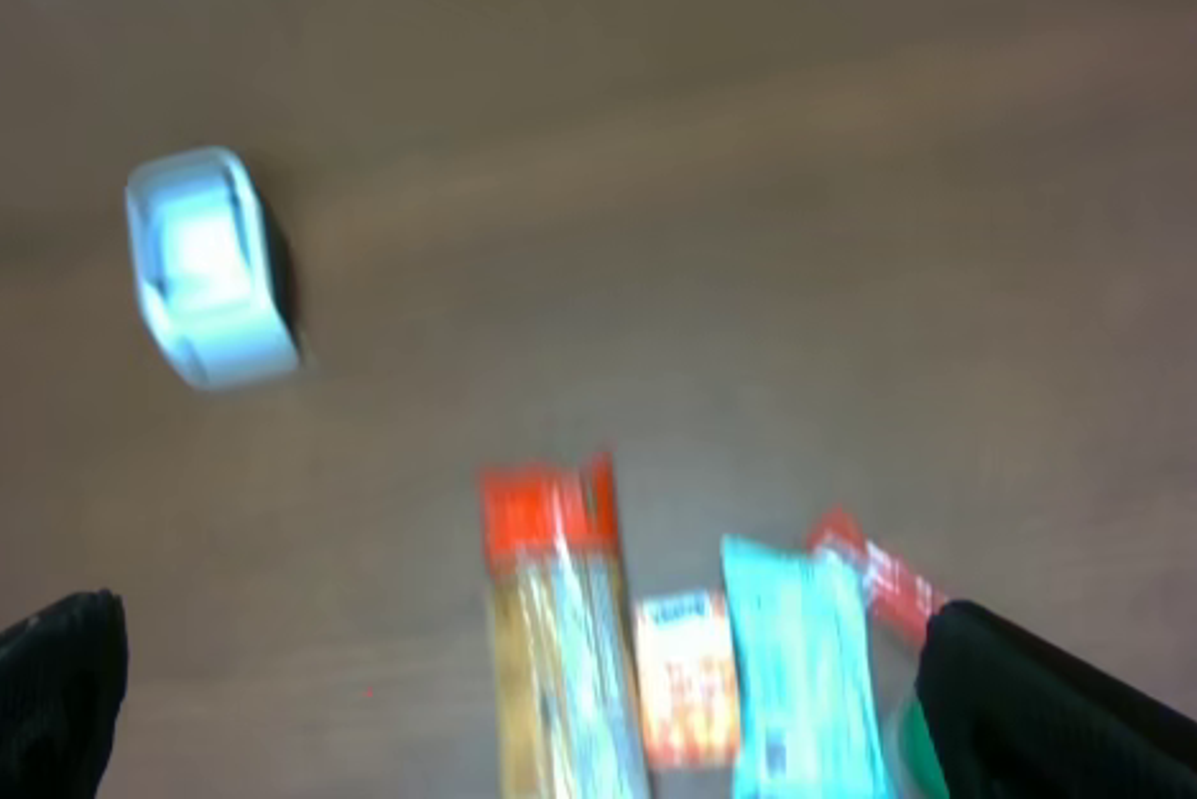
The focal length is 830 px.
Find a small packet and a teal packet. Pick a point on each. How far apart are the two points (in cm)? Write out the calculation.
Small packet: at (680, 624), depth ≈ 46.4 cm
Teal packet: at (810, 736), depth ≈ 41.5 cm
Offset in the image plane ≈ 7.0 cm
Depth offset = 46.4 − 41.5 = 4.9 cm
Total distance = √(offset in the image plane² + depth offset²) = √(7.0² + 4.9²) = 8.5 cm
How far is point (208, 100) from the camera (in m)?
0.597
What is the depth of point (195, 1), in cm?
52.9
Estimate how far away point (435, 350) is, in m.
0.602
